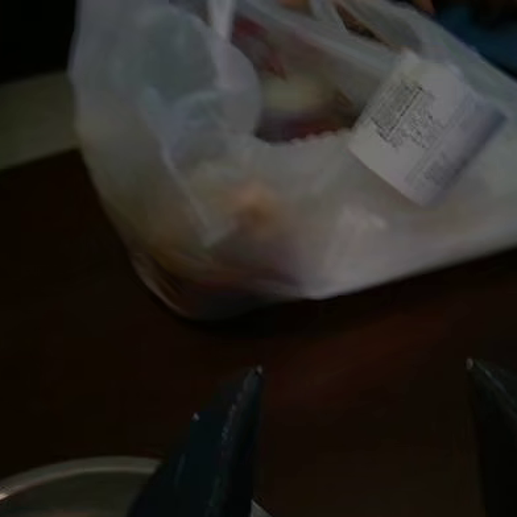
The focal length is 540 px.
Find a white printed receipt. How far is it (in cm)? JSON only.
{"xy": [427, 114], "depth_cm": 23.7}
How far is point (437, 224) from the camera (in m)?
0.27
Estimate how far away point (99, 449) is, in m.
0.26
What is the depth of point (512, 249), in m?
0.31
